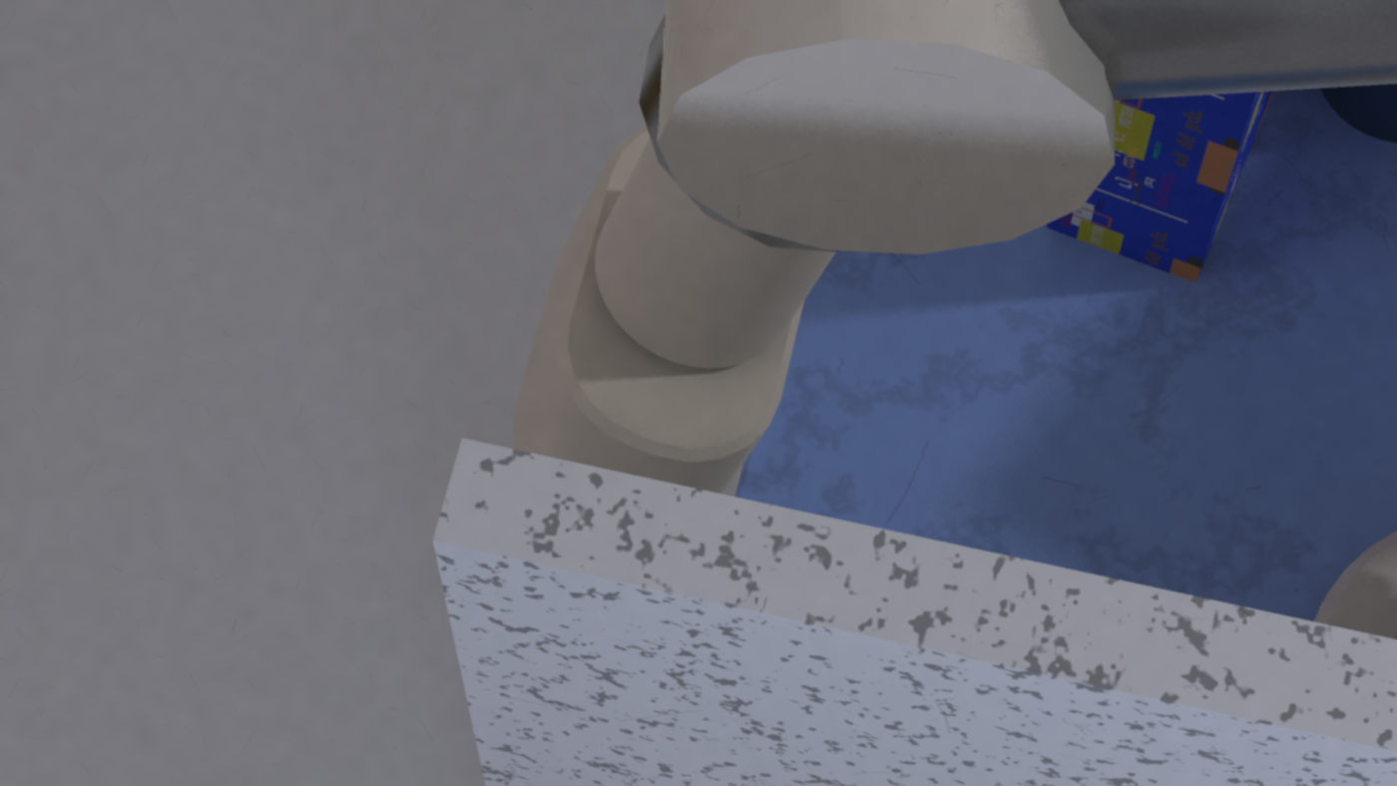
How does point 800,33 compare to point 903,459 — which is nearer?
point 800,33

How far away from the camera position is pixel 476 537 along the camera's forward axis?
22.38 inches

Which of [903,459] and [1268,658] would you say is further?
[903,459]

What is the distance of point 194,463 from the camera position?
2062 millimetres

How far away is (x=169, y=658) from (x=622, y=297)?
1.280 meters

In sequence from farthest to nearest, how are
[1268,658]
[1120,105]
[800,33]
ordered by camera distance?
1. [1120,105]
2. [800,33]
3. [1268,658]

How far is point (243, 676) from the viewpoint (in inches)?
78.89

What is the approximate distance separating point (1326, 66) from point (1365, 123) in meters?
0.515

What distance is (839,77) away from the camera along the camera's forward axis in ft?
2.061

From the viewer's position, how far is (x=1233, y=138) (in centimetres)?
101.9

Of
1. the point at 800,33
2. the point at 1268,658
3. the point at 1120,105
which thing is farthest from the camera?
the point at 1120,105

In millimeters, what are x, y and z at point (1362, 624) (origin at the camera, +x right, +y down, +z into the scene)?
(210, 73, 1027)

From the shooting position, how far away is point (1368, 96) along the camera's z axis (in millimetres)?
1116

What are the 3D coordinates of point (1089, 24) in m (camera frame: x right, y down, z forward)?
(0.076, -0.072, 0.633)

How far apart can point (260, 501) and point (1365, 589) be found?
1130 mm

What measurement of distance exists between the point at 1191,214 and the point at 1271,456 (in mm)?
86

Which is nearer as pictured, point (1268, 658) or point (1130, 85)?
point (1268, 658)

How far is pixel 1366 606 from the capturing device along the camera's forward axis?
102.9 cm

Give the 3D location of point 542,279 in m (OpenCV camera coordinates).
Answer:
(-0.102, -0.074, 2.113)

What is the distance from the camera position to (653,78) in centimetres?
71.6

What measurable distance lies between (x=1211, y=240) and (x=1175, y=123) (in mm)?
88

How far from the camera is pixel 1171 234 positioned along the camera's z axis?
109.0 cm

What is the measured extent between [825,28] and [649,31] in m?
1.581
